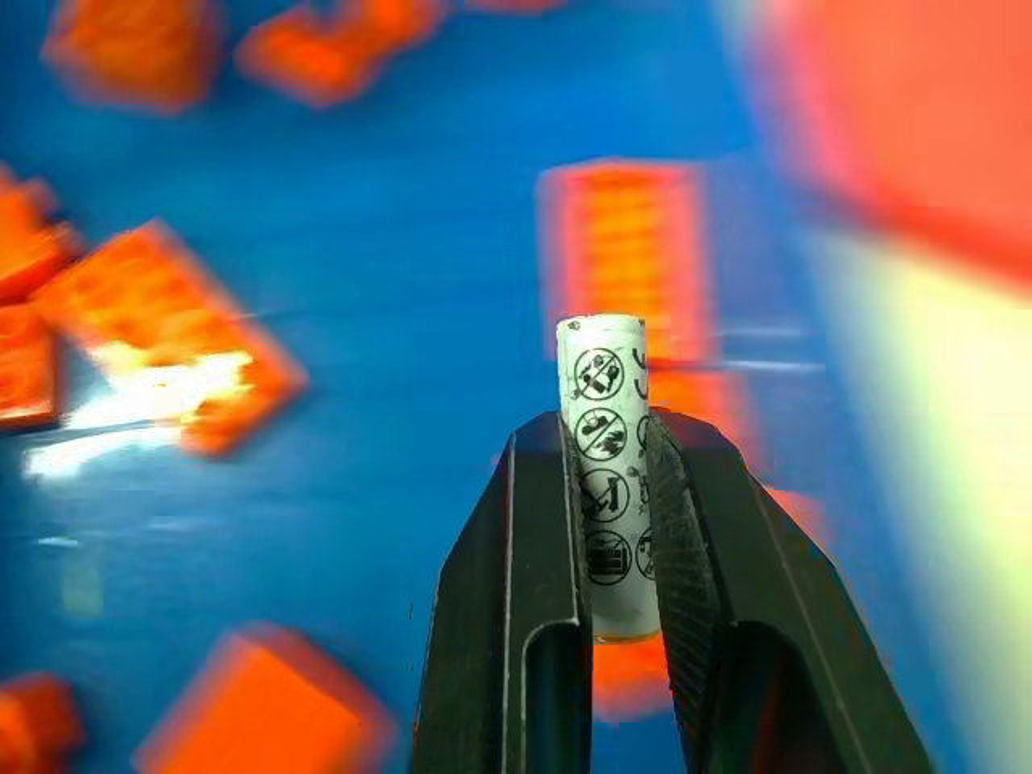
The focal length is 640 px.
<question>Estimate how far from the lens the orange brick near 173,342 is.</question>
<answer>165 millimetres</answer>
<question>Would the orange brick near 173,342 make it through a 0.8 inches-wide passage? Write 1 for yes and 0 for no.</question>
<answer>0</answer>
